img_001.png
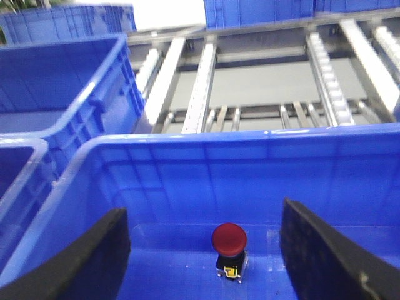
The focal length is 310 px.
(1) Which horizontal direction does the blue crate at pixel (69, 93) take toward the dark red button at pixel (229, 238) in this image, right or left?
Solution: right
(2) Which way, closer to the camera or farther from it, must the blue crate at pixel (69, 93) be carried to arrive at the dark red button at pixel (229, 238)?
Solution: closer
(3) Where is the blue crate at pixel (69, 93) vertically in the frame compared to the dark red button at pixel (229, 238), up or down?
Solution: up
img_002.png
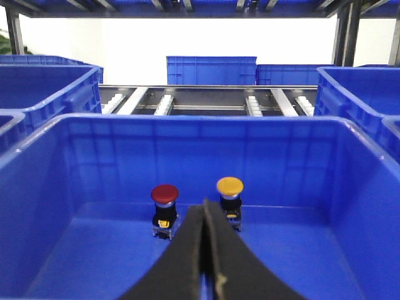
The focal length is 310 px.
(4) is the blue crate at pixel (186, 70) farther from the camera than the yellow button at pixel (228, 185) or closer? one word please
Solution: farther
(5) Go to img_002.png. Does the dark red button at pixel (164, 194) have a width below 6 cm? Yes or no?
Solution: Yes.
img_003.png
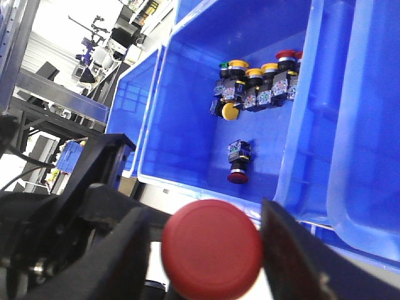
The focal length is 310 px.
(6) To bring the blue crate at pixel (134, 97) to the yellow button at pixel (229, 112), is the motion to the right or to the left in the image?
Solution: right
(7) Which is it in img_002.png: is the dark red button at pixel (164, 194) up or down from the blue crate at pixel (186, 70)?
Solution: down
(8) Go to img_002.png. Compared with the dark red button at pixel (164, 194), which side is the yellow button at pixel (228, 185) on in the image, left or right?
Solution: right
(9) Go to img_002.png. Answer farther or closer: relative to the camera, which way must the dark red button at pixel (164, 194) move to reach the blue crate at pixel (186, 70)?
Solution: farther
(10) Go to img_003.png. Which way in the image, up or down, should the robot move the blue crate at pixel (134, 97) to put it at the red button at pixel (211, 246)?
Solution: down
